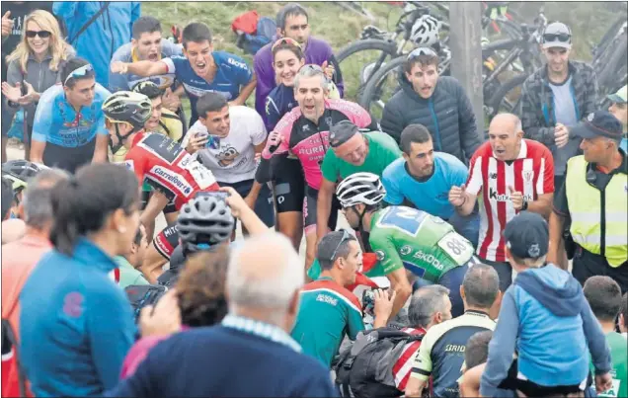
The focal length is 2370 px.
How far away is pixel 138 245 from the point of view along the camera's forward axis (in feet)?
48.2

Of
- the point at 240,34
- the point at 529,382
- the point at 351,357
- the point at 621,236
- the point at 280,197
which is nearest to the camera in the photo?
the point at 529,382

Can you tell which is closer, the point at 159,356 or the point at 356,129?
the point at 159,356

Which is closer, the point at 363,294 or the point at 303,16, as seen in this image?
the point at 363,294

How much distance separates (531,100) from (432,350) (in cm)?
860

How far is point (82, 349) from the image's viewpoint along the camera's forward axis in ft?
25.9

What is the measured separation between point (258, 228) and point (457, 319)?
4.86 ft

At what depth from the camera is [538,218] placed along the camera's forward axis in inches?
431

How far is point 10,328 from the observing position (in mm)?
8789

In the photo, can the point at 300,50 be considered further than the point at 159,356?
Yes

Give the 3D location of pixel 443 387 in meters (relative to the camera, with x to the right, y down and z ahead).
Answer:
(0.67, 0.97, 12.23)

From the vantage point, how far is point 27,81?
21.4m

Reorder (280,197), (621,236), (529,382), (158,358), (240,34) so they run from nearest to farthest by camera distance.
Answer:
(158,358) → (529,382) → (621,236) → (280,197) → (240,34)

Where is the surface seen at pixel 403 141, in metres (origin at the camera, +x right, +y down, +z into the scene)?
(0.65, -0.42, 17.19)

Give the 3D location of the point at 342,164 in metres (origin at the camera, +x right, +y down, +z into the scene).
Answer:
(0.21, -0.26, 17.80)

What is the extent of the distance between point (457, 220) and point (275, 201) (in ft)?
6.77

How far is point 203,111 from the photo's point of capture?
18.6m

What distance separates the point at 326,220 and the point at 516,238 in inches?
299

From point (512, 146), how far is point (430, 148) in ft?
2.46

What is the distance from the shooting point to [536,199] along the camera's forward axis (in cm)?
1762

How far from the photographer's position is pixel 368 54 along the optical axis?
2716 centimetres

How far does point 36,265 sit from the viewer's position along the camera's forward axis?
29.3 ft

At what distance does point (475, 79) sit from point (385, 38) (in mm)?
4745
